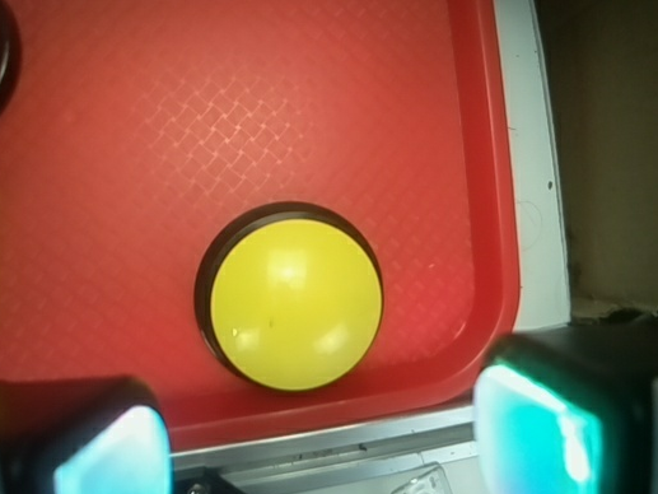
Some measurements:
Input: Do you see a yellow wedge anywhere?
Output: No.
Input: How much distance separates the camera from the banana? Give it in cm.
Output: The camera can't see the banana from here.
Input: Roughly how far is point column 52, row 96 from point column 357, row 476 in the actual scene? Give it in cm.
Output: Approximately 21.9 cm.
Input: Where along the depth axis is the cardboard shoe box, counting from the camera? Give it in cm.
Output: I don't see a cardboard shoe box.
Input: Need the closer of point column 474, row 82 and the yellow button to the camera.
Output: The yellow button.
